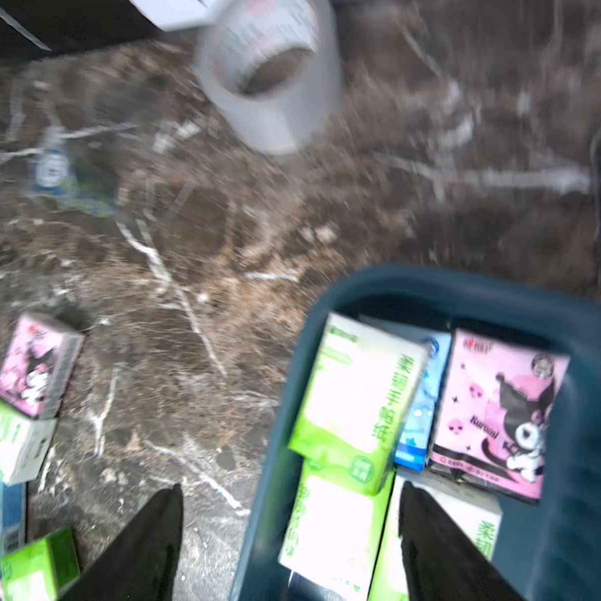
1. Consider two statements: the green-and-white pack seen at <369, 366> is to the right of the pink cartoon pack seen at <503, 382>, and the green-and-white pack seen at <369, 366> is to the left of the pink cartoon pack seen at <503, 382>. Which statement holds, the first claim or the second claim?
the second claim
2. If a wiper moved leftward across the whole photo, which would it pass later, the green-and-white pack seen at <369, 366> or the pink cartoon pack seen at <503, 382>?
the green-and-white pack
